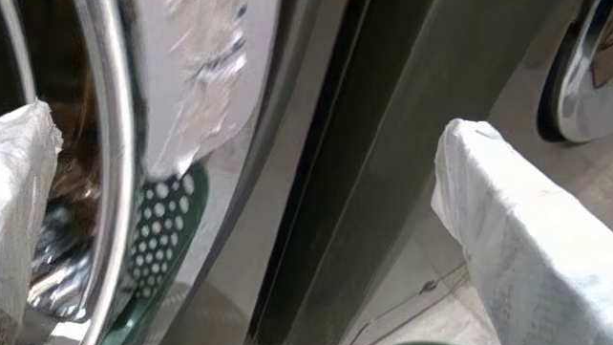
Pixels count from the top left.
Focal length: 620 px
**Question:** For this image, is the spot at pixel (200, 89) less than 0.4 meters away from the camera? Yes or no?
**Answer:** Yes.

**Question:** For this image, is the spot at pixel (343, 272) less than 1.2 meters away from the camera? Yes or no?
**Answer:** Yes.

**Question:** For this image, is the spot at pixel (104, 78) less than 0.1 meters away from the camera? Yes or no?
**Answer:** No.

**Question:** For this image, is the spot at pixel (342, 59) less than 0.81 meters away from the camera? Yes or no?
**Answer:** Yes.

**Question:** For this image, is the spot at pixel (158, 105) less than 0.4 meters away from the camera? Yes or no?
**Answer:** Yes.

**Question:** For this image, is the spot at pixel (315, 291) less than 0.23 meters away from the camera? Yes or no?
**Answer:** No.

